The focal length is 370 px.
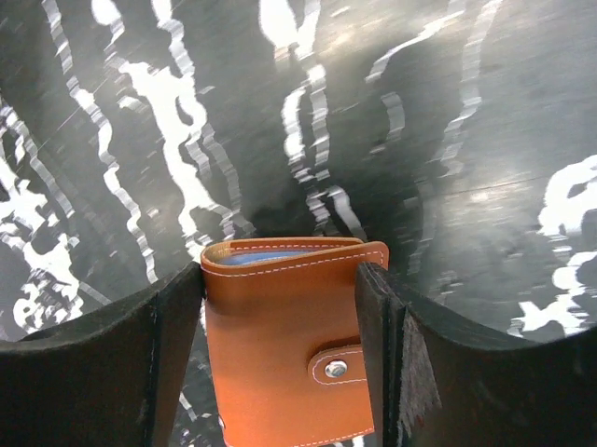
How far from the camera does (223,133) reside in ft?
0.492

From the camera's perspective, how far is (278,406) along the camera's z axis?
0.527 ft

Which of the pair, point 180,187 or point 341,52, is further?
point 180,187

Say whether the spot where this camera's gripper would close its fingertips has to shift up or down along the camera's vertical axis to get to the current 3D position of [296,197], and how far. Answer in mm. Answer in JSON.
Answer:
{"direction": "up", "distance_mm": 29}

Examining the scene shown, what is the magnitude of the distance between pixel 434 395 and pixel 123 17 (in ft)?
0.538

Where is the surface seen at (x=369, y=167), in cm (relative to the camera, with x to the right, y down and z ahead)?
(2.7, -2.3, 14.2)

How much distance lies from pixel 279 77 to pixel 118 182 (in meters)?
0.091

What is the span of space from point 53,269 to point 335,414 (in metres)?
0.169

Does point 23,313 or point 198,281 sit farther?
point 23,313

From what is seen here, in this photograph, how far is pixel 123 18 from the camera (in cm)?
14.1

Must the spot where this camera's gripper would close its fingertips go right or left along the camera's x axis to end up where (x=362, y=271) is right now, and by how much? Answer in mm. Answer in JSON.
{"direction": "right", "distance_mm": 31}

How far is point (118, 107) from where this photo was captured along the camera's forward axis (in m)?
0.156

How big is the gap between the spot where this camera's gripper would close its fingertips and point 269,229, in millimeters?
21

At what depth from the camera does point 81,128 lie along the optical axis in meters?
0.164

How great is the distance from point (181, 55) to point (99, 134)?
5.5cm

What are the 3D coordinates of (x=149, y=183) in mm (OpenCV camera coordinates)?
(-68, -20, 167)

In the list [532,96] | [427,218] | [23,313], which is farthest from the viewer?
[23,313]

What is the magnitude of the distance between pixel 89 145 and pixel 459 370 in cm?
17.3

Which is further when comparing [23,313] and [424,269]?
[23,313]

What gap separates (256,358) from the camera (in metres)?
0.150

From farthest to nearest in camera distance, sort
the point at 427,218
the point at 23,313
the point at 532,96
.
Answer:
the point at 23,313 → the point at 427,218 → the point at 532,96

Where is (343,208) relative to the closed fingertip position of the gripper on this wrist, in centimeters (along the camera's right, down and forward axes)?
(2.6, -2.5, 0.2)

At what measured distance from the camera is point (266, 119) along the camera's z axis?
0.472 ft

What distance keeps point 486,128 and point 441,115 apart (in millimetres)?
16

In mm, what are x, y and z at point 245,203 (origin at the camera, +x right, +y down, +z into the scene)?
(-23, -10, 160)

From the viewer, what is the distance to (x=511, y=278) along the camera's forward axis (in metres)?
0.147

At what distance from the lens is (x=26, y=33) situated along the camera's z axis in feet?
0.500
